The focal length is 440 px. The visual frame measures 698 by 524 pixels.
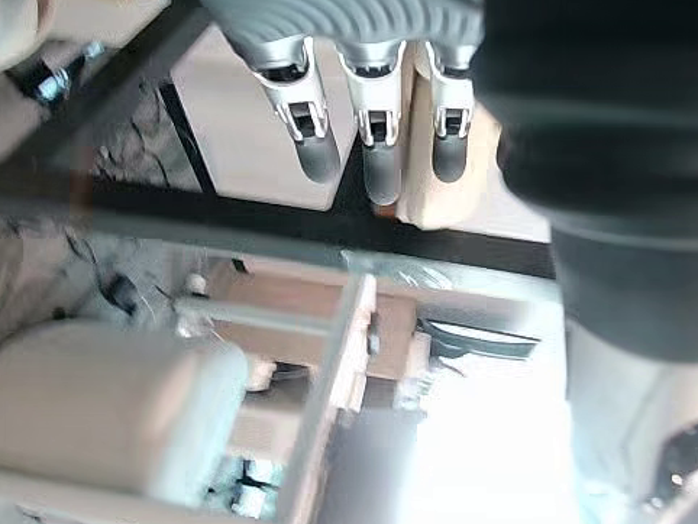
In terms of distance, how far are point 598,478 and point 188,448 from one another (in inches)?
37.38

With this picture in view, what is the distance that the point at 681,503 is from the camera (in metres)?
0.068

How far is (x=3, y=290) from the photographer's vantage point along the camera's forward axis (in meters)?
0.898

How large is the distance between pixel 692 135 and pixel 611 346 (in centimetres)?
3.2

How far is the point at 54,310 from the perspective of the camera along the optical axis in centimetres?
100.6

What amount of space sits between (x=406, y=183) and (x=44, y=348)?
0.990 meters

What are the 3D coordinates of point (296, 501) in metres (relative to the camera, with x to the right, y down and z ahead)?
(-0.090, 0.430, 0.817)

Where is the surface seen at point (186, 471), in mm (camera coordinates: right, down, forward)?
(-308, 403, 906)

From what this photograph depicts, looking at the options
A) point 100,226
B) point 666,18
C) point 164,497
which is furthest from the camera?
point 164,497

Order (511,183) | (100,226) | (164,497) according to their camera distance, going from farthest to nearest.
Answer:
(164,497), (100,226), (511,183)

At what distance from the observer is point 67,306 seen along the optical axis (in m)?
1.034

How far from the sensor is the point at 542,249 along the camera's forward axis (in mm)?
185

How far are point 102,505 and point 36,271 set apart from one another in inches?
18.12

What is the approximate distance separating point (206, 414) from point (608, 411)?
0.977 metres

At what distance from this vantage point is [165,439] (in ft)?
2.783

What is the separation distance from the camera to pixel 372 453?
3.417 ft

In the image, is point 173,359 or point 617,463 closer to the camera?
point 617,463

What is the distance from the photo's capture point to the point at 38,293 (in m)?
0.962

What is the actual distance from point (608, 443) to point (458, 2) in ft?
0.233

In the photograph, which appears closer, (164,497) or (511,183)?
(511,183)

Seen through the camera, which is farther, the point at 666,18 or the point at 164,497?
the point at 164,497

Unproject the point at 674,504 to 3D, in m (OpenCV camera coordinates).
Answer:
(0.055, 0.041, 0.069)

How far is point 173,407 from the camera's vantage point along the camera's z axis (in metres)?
0.857
